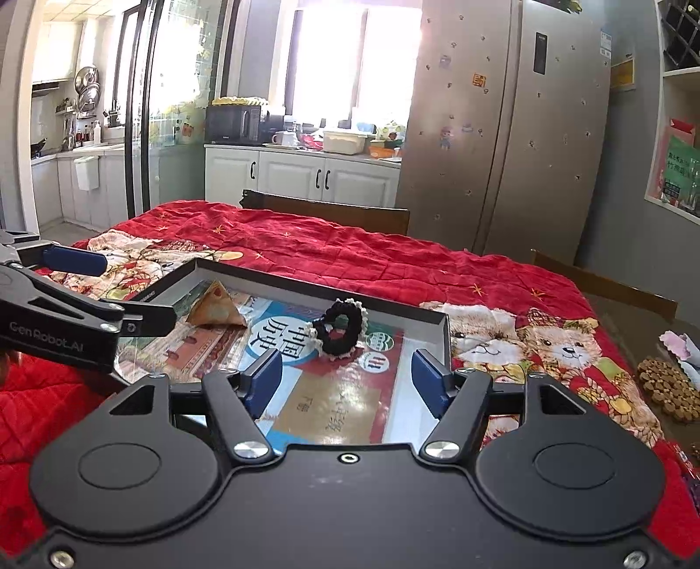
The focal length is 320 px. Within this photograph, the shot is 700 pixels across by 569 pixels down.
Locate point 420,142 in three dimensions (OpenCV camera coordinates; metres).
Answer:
(0.311, -0.573, 1.298)

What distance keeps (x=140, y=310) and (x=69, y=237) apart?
331.0 cm

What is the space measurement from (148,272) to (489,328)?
481 mm

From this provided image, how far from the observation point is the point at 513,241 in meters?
1.332

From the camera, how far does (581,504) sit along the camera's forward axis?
0.103 ft

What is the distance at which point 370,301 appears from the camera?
0.359m

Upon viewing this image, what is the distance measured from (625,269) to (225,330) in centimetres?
133.5

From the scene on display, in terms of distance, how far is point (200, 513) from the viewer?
35mm

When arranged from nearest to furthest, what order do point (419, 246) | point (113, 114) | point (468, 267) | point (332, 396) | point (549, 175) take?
1. point (332, 396)
2. point (468, 267)
3. point (419, 246)
4. point (549, 175)
5. point (113, 114)

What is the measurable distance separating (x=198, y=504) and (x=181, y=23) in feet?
8.083

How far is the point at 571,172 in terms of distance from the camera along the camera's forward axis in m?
1.142

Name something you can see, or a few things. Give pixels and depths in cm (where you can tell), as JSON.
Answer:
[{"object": "cork trivet", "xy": [670, 390]}, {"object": "book", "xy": [333, 407], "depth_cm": 25.3}, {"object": "black scrunchie", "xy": [339, 333]}]

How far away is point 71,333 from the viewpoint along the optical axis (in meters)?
0.079

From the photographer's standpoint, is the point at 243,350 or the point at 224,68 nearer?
the point at 243,350

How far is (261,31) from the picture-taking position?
1.886m

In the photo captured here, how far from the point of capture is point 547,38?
36.42 inches

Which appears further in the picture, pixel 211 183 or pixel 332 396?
pixel 211 183

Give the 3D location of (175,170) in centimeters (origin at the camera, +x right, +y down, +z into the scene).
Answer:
(-119.0, -72.3, 195.2)
